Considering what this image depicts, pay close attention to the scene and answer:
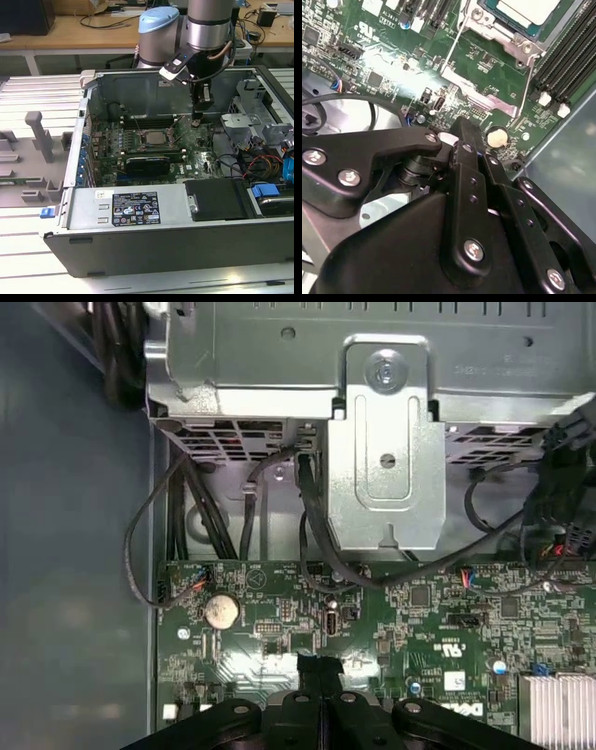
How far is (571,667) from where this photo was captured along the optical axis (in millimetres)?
235

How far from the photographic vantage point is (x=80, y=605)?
0.14 meters

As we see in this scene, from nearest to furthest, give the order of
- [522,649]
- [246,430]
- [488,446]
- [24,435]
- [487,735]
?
1. [487,735]
2. [24,435]
3. [246,430]
4. [488,446]
5. [522,649]

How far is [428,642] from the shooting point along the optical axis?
232mm

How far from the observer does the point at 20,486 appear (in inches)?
4.45

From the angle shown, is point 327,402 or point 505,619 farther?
point 505,619

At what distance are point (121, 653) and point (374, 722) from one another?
0.14 m

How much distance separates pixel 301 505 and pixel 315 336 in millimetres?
113

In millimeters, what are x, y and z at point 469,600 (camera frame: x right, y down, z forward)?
(110, 44, 234)

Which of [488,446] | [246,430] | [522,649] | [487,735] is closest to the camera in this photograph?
[487,735]

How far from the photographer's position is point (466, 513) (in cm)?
24.8

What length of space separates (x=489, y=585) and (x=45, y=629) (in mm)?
236

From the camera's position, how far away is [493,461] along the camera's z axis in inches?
9.15

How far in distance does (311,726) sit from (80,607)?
0.11 metres

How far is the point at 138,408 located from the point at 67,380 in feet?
0.17

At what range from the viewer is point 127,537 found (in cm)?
18.6

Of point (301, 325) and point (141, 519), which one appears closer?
point (301, 325)

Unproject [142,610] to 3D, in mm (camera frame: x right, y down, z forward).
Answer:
(-88, 45, 211)

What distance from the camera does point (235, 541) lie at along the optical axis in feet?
0.80

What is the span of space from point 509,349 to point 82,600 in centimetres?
20.5

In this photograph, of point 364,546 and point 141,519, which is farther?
point 141,519

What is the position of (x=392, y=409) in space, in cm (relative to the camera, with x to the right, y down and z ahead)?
(3.9, -5.0, 15.1)

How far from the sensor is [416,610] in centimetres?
23.2
